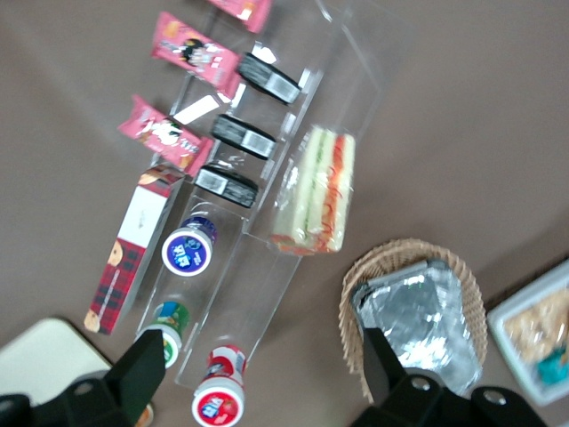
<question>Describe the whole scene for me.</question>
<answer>A clear plastic organizer sits on a brown-grey surface, holding pink snack packets, black wrapped items, small bottles and a wrapped sandwich. A red plaid box lies to its left, and a wicker basket with a silver packet is to its right. Black gripper parts show along the bottom edge, and a light tray with packaged items is at the far right.</answer>
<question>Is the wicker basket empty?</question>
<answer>No, there's a silver packet in it</answer>
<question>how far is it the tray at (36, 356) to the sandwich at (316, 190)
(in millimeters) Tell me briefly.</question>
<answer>As the crow flies, the tray at (36, 356) to the sandwich at (316, 190) is 600 mm.</answer>
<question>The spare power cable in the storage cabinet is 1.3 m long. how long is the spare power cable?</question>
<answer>1.3 m</answer>
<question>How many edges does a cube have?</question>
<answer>12 edges</answer>
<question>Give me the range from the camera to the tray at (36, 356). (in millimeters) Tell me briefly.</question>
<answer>The tray at (36, 356) appears at a camera distance of 594 mm.</answer>
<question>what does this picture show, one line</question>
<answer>A top-down view of packaged snacks, a wrapped sandwich and small bottles in a clear organizer, with a basket holding a silver packet nearby.</answer>
